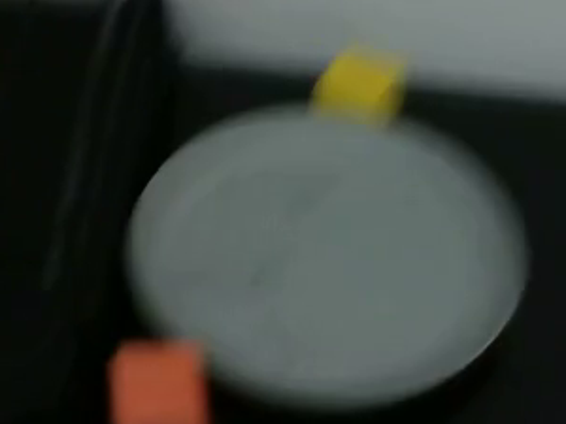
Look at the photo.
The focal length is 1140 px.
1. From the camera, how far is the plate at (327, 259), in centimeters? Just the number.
60.8
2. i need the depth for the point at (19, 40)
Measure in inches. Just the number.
27.4
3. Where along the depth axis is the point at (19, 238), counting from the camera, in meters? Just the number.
0.590
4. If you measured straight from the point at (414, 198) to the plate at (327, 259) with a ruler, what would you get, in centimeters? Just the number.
6.9
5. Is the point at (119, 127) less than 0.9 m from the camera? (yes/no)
Yes.
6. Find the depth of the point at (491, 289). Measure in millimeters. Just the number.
591
